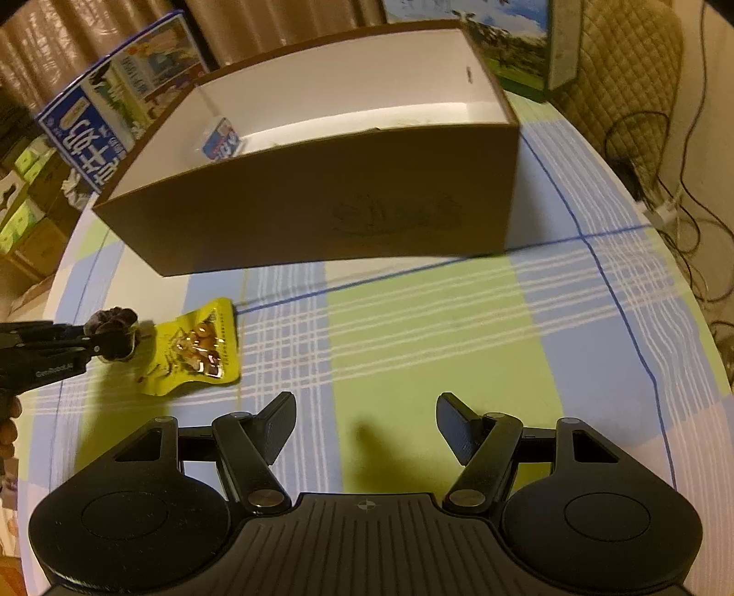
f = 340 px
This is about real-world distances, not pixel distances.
direct distance pixel (630, 172)–pixel (163, 229):
0.900 m
pixel (121, 102) vs pixel (163, 229) nearer camera:
Pixel (163, 229)
depth of pixel (450, 385):
0.217 m
pixel (119, 557) depth (from camera):
0.033 m
pixel (485, 303) z distance from camera:
0.238 m
nearer item, pixel (273, 217) vs pixel (630, 172):
Pixel (273, 217)
pixel (450, 385) to pixel (273, 217) dist:
0.170 m
